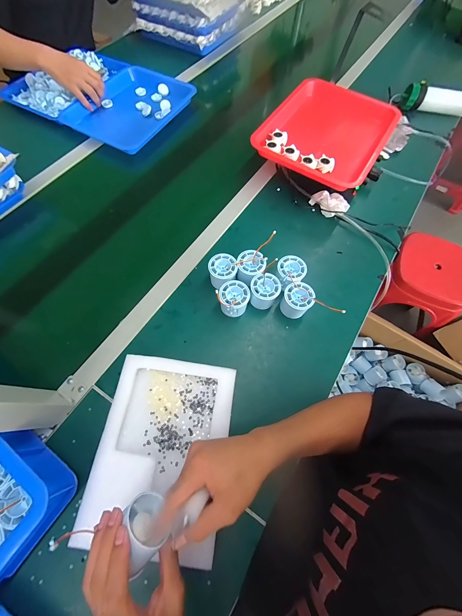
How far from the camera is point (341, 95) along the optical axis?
649 mm

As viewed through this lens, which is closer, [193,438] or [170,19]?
[193,438]

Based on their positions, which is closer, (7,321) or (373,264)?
(373,264)

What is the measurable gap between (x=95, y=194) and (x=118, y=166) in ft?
0.338

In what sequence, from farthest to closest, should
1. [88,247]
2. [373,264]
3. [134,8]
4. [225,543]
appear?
[134,8] → [88,247] → [373,264] → [225,543]

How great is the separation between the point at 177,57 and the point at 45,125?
0.525m

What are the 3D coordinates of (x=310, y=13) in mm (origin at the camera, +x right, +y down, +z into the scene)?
(411, -1518, 1254)

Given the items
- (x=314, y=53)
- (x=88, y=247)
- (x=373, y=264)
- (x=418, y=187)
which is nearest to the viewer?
(x=373, y=264)

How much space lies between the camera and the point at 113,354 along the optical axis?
0.430 m

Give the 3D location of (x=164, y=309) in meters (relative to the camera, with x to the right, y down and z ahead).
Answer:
(-0.131, 0.003, 0.479)

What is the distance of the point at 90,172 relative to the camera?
0.659 metres

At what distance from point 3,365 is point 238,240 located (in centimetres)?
55.8

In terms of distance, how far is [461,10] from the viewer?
91.0 cm

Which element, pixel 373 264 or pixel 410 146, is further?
pixel 410 146

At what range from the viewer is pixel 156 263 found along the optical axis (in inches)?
29.33

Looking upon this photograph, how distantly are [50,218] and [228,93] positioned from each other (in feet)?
2.827

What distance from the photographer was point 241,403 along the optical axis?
410mm

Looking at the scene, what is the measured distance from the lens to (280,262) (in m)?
0.468

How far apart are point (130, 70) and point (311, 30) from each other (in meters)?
1.199

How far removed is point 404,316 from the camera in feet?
3.981

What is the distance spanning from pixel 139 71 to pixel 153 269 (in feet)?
2.011

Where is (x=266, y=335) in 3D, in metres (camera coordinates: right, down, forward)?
(0.067, 0.053, 0.463)

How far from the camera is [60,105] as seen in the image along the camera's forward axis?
672 mm
